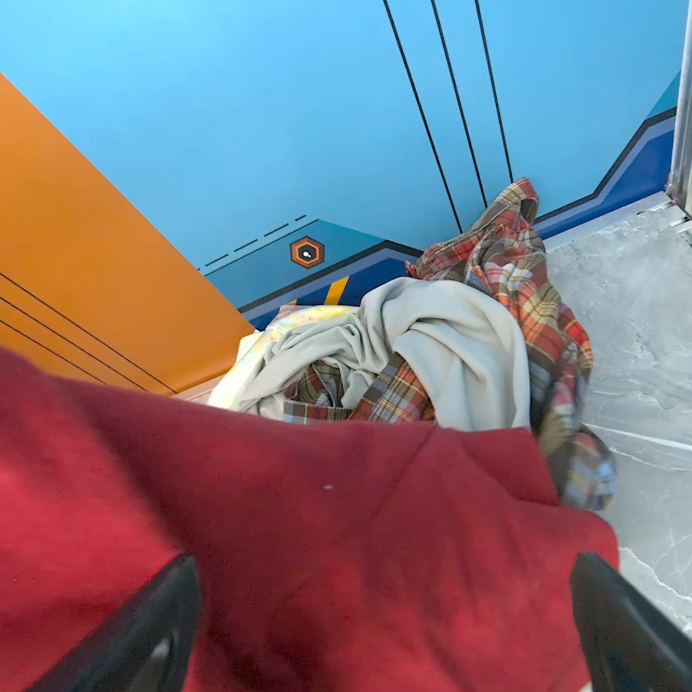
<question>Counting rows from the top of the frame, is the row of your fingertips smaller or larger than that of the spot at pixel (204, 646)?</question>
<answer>The row number is smaller for the fingertips.</answer>
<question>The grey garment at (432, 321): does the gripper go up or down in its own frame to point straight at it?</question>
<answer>To aim directly at the grey garment at (432, 321), the end effector must shift, in its own frame, down.</answer>
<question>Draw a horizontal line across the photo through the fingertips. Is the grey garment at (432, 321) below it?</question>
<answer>No.</answer>
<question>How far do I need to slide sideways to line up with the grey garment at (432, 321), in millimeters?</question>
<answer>For the grey garment at (432, 321): 43 millimeters to the right.</answer>
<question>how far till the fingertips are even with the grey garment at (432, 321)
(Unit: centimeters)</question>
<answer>25.0 centimeters along the approach axis.</answer>
